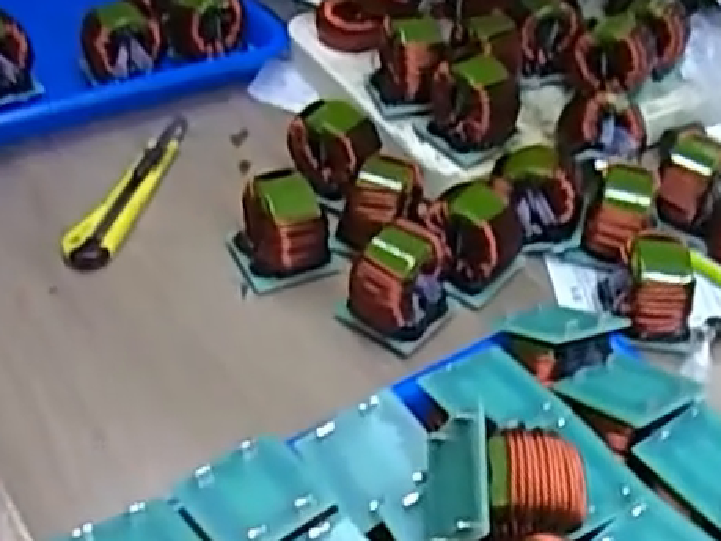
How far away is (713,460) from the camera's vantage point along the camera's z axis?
1.290 ft

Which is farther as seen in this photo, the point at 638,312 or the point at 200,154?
the point at 200,154

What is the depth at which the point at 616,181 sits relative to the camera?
0.544 m

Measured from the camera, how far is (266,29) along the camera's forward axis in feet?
2.211

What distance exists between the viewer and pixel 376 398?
400mm

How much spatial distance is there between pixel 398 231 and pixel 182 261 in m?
0.127

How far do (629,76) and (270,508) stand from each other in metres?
0.367

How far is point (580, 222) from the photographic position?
0.547m

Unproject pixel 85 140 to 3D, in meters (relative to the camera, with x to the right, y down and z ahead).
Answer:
(-0.168, -0.079, 0.619)

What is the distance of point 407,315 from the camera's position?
48.4 centimetres

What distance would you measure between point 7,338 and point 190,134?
20.0cm

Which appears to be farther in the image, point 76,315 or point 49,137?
point 49,137

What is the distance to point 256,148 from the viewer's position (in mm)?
626

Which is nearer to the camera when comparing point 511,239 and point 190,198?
point 511,239

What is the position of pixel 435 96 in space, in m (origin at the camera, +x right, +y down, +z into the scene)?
(0.044, -0.101, 0.587)

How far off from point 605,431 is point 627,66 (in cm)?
26.3

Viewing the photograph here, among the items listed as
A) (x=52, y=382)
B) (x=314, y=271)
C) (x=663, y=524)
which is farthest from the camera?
(x=314, y=271)

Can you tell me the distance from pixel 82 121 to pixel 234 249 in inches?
5.95

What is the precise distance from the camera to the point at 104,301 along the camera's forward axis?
51.8cm

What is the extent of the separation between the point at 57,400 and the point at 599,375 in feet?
0.813

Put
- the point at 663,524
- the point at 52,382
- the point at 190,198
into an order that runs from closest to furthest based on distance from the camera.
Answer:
the point at 663,524 < the point at 52,382 < the point at 190,198

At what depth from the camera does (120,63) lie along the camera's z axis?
0.644m

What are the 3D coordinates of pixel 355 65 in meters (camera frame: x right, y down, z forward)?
(-0.003, -0.133, 0.658)
